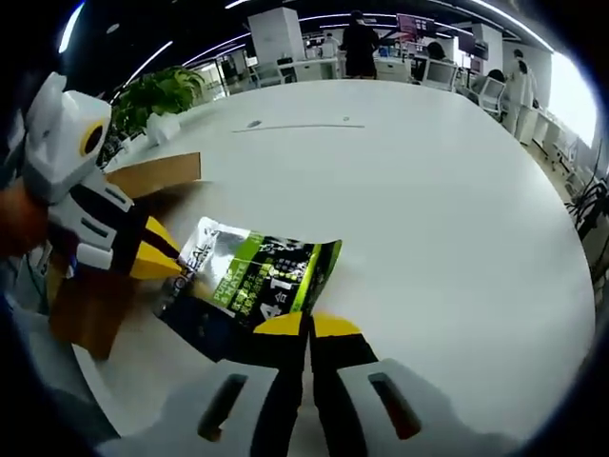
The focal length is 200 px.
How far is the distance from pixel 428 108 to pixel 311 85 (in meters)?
0.496

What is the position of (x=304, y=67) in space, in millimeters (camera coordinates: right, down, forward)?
(-3, -2331, 2295)

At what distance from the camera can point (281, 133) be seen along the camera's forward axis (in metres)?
0.344

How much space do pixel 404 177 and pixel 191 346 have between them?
0.895 feet

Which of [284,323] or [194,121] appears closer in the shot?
[284,323]

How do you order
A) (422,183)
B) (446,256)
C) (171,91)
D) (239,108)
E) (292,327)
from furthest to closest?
(239,108), (171,91), (422,183), (446,256), (292,327)

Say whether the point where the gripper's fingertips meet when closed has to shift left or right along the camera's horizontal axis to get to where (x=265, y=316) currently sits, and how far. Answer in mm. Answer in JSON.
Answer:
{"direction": "left", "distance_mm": 40}

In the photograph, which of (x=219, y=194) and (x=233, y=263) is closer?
(x=233, y=263)

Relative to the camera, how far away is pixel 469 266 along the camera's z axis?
126 mm

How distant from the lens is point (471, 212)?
159 mm

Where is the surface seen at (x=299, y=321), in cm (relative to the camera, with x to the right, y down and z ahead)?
(-0.3, 5.0, 9.6)

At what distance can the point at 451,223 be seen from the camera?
157mm

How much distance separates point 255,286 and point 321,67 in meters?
3.197

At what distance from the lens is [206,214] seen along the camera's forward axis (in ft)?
0.736

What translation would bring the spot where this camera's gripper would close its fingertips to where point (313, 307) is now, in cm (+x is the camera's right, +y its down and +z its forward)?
(-0.5, 0.4, 0.8)

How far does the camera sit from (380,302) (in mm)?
128

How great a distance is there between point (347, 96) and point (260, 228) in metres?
0.494

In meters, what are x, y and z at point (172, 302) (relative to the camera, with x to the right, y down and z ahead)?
(-0.123, 0.072, 0.146)

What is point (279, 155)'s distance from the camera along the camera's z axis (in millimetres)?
284

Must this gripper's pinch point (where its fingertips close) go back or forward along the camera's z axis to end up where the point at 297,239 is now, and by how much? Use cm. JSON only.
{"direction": "forward", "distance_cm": 4.9}

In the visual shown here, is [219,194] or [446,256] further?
[219,194]

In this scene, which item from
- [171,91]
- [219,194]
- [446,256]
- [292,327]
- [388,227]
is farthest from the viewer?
[171,91]

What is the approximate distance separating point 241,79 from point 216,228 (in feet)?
19.025

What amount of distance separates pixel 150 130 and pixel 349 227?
77.5 centimetres

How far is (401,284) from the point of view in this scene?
0.436 ft

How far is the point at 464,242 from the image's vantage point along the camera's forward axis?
14.1cm

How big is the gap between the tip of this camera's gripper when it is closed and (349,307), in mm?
20
